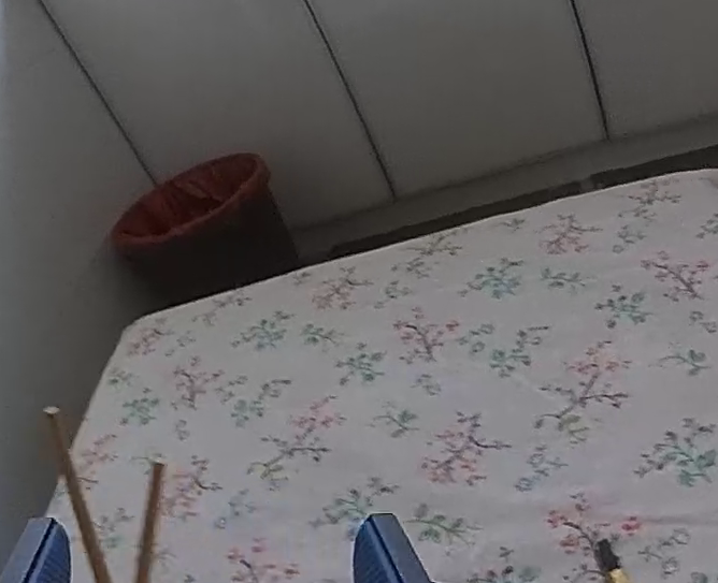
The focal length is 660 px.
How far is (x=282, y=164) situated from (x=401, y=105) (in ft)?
0.772

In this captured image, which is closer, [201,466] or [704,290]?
[704,290]

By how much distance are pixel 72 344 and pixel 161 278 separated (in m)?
0.171

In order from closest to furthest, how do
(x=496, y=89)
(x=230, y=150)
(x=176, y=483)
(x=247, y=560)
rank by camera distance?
(x=247, y=560)
(x=176, y=483)
(x=496, y=89)
(x=230, y=150)

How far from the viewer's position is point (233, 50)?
1.022m

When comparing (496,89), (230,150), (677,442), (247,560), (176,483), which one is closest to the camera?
(677,442)

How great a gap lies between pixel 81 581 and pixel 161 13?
0.885m

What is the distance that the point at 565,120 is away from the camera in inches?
42.38

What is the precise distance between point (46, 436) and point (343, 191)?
667 millimetres

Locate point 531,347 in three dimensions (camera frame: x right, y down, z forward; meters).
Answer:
(0.122, 0.036, 0.453)

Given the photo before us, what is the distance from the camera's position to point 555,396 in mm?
414

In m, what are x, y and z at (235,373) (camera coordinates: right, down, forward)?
(-0.102, 0.068, 0.544)

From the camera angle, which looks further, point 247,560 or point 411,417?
point 411,417

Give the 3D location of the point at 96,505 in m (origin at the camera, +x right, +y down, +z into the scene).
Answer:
(-0.203, 0.168, 0.471)

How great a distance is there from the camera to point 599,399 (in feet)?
1.309

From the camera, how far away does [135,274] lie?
3.399 ft

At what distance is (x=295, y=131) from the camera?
3.635 feet

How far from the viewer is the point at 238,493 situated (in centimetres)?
43.7

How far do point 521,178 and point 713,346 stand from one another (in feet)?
2.589

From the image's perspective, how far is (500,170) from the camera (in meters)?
1.139

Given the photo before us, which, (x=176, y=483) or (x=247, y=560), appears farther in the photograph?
(x=176, y=483)

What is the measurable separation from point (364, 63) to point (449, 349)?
0.687 metres

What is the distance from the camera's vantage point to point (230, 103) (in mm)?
1079
